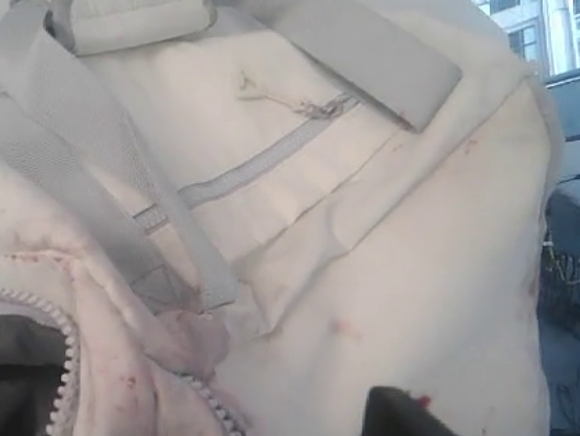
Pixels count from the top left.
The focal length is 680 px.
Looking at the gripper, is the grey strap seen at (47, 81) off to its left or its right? left
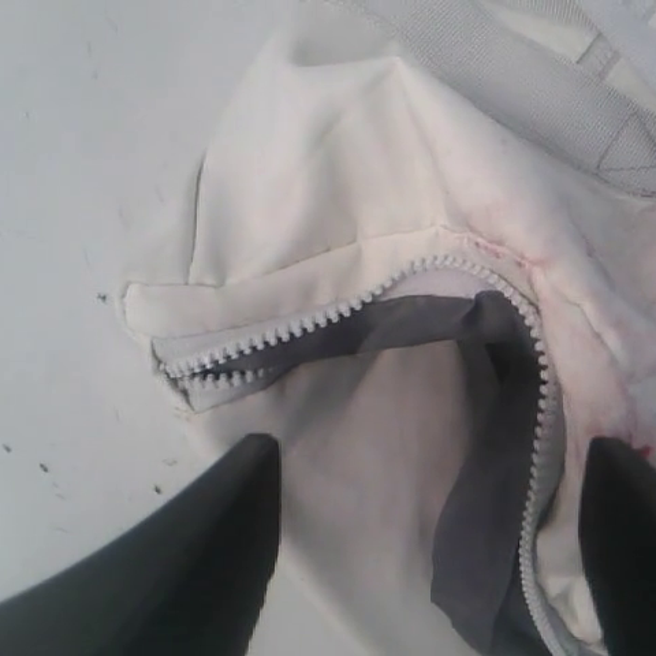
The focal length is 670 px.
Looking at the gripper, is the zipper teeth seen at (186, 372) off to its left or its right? left
